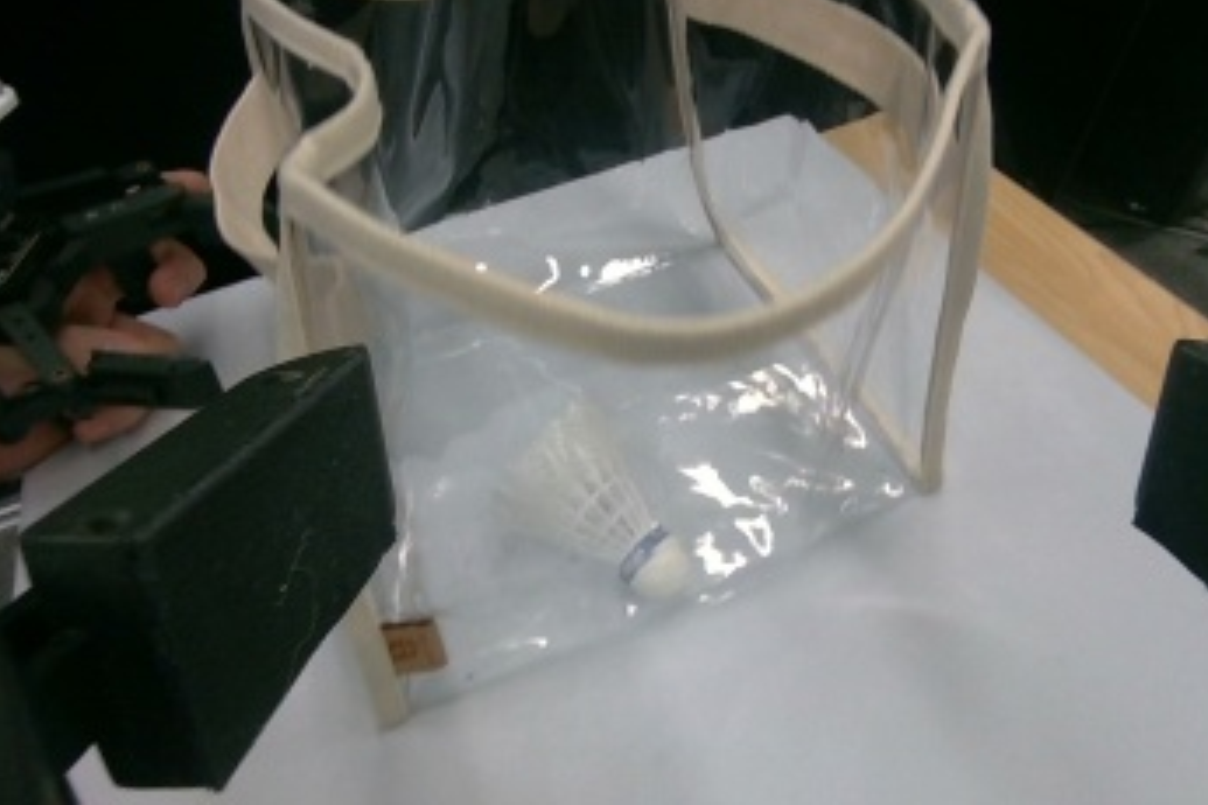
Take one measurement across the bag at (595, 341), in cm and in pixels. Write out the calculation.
Actual span ~ 21.6 cm
Edges: (281, 341), (957, 341)
Span in pixels = 957 - 281 = 676 px
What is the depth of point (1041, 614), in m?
0.303
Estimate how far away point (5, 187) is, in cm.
31.2
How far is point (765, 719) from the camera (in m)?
0.281
